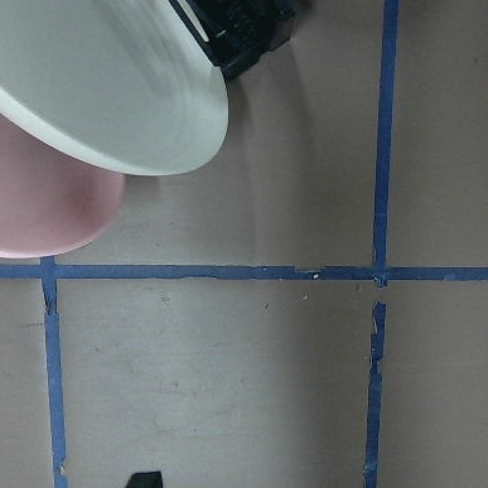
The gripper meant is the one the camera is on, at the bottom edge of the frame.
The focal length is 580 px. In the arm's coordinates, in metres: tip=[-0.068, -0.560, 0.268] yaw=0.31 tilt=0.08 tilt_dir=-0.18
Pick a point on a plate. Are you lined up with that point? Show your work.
Plate: at (82, 56)
Spot straight below the gripper: (284, 295)
Error right in the picture ≈ -0.106 m
Error up in the picture ≈ 0.151 m
Picture right, in the arm's axes = (cos(yaw), sin(yaw)) = (cos(0.31), sin(0.31)) = (0.952, 0.305)
Picture up, in the arm's axes = (-sin(yaw), cos(yaw)) = (-0.305, 0.952)
Move = error right × picture right + error up × picture up = -0.106 × (0.952, 0.305) + 0.151 × (-0.305, 0.952) = (-0.147, 0.111) m
Goal = tip + move = (-0.068, -0.560) + (-0.147, 0.111) = (-0.215, -0.449) m
Distance to move = √((-0.147)² + 0.111²) = 0.184 m
Lined up (within 0.02 m)? 0.184 ≥ 0.02, so no
